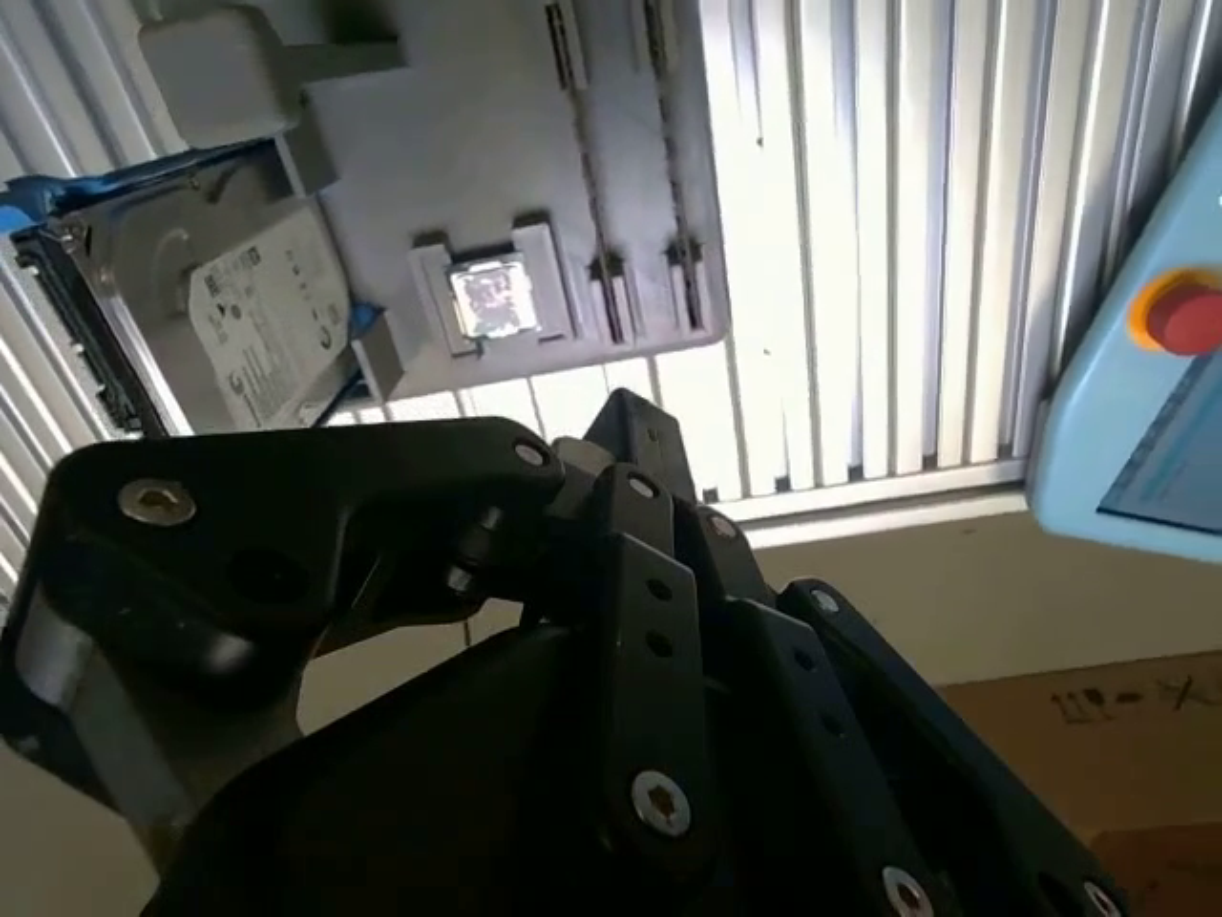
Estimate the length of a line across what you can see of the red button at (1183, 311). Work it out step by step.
True size ≈ 3.0 cm
Edge pixels: (1183, 283), (1183, 354)
Apparent size = 354 - 283 = 71 px
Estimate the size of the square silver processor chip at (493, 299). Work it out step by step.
True size ≈ 3.6 cm
Edge pixels: (485, 258), (501, 337)
Apparent size = √((501 - 485)² + (337 - 258)²) = 81 px
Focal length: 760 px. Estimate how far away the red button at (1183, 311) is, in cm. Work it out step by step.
Depth = focal length × true size / apparent size = 760 × 3.0 / 71 = 32.1 cm
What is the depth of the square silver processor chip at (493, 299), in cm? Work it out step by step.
Depth = focal length × true size / apparent size = 760 × 3.6 / 81 = 33.8 cm
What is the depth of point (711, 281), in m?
0.35
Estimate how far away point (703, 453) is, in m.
0.41
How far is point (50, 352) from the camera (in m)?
0.38
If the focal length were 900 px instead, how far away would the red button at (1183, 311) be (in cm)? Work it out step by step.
Depth = focal length × true size / apparent size = 900 × 3.0 / 71 = 38.0 cm
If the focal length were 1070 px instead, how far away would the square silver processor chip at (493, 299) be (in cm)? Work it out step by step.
Depth = focal length × true size / apparent size = 1070 × 3.6 / 81 = 47.6 cm
